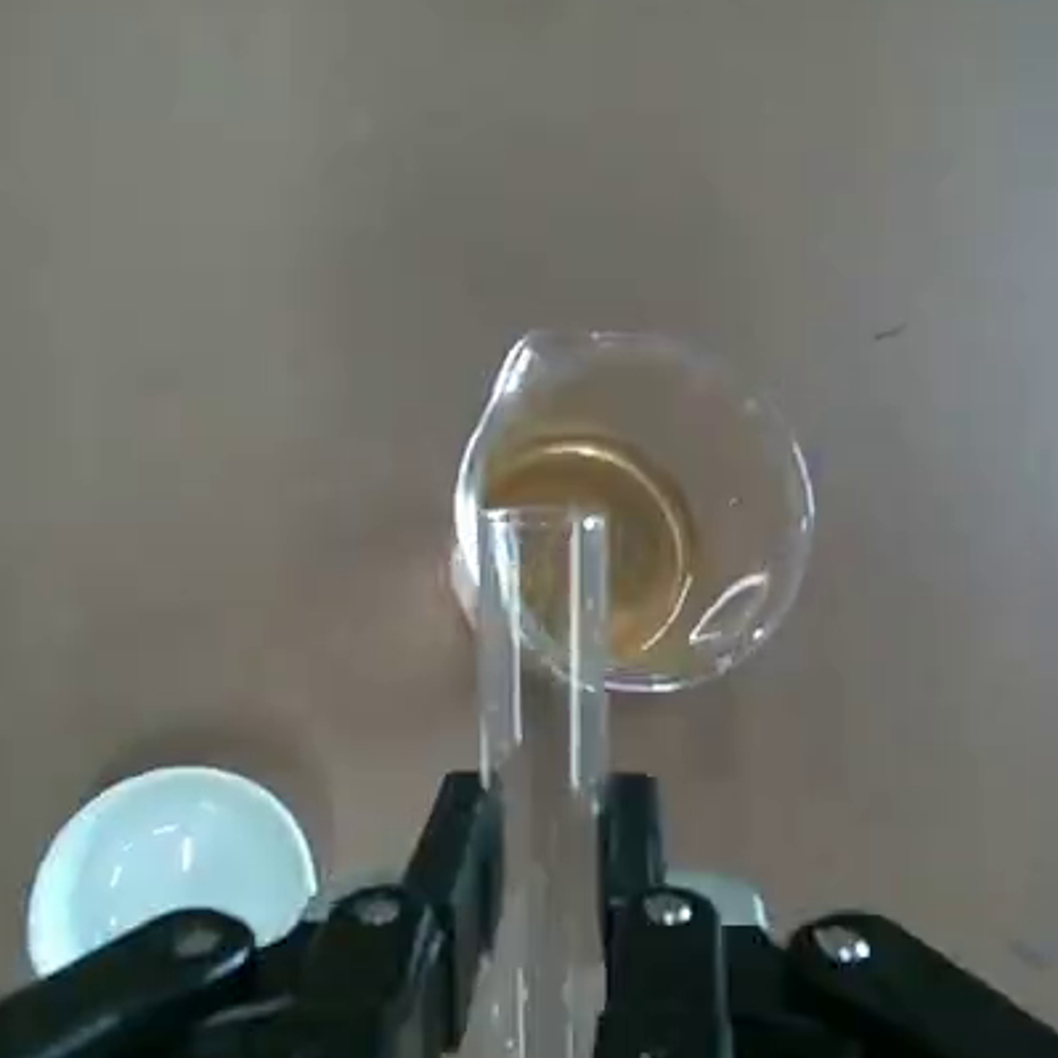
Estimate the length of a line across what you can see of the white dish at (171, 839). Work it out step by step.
Physical size: about 6.4 cm
Edge pixels: (34, 881), (305, 842)
Apparent size = sqrt((305 - 34)^2 + (881 - 842)^2) = 274 px
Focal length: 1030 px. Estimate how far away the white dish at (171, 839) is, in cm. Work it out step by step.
Distance = focal length * physical size / apparent size = 1030 * 6.4 / 274 = 24.1 cm
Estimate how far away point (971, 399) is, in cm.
35.5
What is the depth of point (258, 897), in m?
0.26
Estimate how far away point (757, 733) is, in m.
0.32
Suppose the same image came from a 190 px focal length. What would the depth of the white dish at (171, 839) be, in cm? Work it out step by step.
Distance = focal length * physical size / apparent size = 190 * 6.4 / 274 = 4.4 cm
